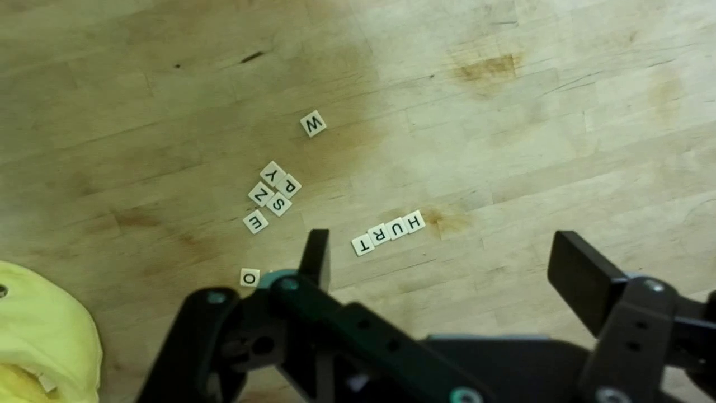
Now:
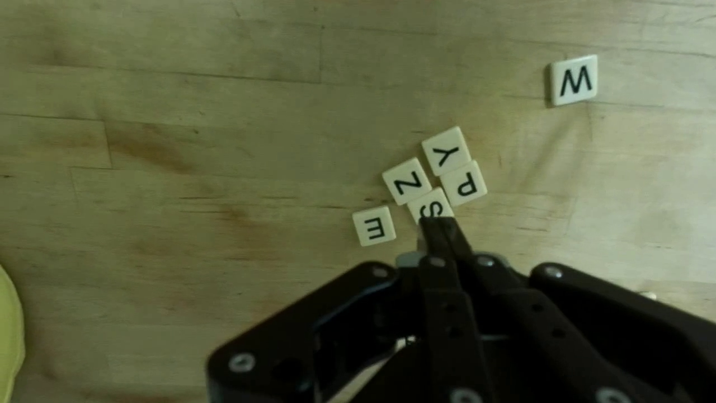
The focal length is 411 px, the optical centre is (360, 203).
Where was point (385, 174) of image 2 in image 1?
[249, 194]
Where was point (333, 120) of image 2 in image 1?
[215, 177]
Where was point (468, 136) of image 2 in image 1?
[279, 163]
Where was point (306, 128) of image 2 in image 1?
[205, 185]
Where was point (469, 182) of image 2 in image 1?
[289, 184]
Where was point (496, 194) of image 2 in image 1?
[307, 186]
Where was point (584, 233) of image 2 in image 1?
[362, 191]
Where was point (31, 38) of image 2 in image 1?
[75, 186]
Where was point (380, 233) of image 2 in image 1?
[259, 224]
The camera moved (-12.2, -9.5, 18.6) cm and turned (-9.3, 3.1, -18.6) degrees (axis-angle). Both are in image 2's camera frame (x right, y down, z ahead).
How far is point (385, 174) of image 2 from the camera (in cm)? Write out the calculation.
In image 1: (249, 194)
Lens distortion: small
With the camera's turn undone = (249, 194) rotated by (9.3, -3.1, 18.6) degrees = (242, 86)
Shift in x = 242 − 385 = -143 px
Pixels from centre = 242 − 360 = -118 px
Depth = (focal length × move right − pixels from centre × move ahead) / shift = (411 × (-12.2) − (-118) × 18.6) / (-143) = (-5014.2 − (-2194.8)) / (-143) = -2819.4 / (-143) = 19.7 cm
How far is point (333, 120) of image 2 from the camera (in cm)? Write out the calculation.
In image 1: (215, 177)
Lens distortion: small
With the camera's turn undone = (215, 177) rotated by (9.3, -3.1, 18.6) degrees = (212, 57)
Shift in x = 212 − 333 = -121 px
Pixels from centre = 212 − 360 = -148 px
Depth = (focal length × move right − pixels from centre × move ahead) / shift = (411 × (-12.2) − (-148) × 18.6) / (-121) = (-5014.2 − (-2752.8)) / (-121) = -2261.4 / (-121) = 18.7 cm
